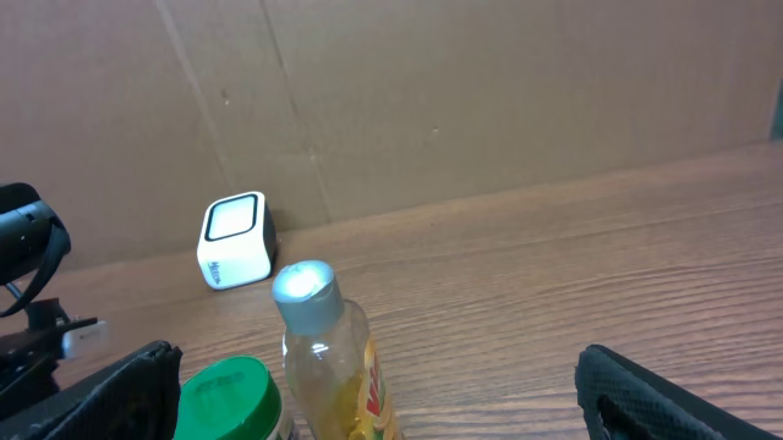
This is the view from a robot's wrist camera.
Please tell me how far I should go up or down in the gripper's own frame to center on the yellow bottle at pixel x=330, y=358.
2.8 inches down
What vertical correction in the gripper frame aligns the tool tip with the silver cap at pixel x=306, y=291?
1.4 inches down
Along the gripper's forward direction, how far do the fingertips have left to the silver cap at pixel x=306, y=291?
3.2 inches
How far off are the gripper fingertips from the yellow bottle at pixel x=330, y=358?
4.2 inches
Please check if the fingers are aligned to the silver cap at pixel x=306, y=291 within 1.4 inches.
no
